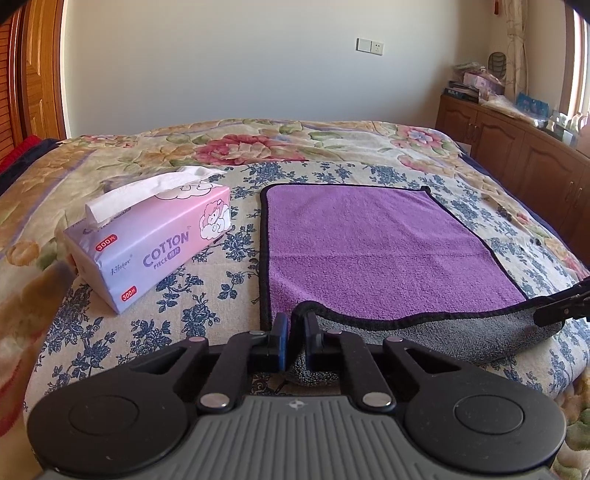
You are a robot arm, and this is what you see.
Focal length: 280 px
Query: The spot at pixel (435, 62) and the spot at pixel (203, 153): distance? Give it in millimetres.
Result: 1730 mm.
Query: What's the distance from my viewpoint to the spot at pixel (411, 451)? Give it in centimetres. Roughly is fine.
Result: 4 cm.
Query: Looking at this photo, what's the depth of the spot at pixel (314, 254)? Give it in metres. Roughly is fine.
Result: 0.27 m.
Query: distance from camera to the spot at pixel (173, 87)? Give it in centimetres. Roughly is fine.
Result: 126 cm.
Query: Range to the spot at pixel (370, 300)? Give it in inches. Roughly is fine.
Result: 9 in.
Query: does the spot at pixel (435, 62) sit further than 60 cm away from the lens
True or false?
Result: True.
